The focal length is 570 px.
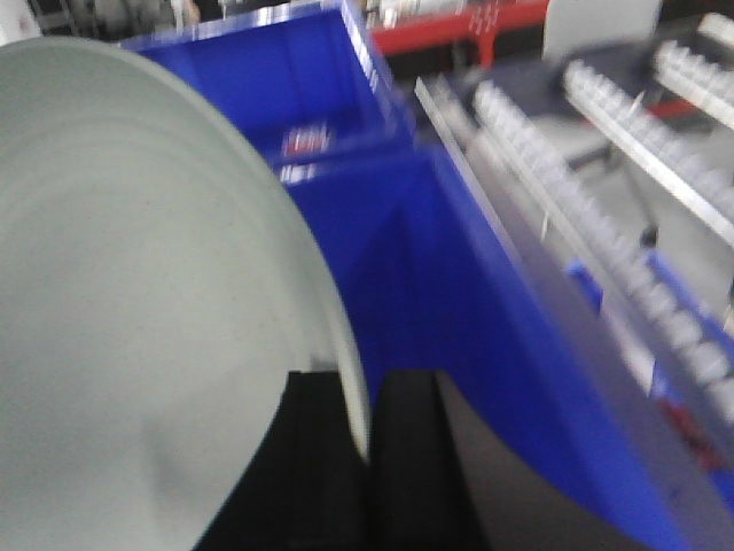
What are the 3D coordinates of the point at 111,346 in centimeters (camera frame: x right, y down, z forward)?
(-7.2, 2.5, 16.1)

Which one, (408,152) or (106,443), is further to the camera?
(408,152)

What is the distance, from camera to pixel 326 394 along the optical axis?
0.101m

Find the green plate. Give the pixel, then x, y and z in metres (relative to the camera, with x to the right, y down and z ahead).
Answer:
(137, 287), at (-0.062, 0.008, 0.155)

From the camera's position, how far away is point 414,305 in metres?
0.534

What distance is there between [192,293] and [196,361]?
0.018 metres

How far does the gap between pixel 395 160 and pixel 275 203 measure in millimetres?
337

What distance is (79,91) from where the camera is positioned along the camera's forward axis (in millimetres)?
140

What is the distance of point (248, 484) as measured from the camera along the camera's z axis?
7.8 centimetres

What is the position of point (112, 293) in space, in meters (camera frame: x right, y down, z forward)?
(-0.070, 0.010, 0.158)

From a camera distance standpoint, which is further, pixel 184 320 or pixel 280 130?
pixel 280 130

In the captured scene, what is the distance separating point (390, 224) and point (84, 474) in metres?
0.353

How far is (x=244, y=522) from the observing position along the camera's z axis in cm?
7.1

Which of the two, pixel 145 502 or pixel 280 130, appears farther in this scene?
pixel 280 130

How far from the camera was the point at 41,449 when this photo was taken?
0.168 metres

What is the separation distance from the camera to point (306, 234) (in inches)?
4.74

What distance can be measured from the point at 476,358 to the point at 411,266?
10.8 cm

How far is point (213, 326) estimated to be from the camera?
14.8cm
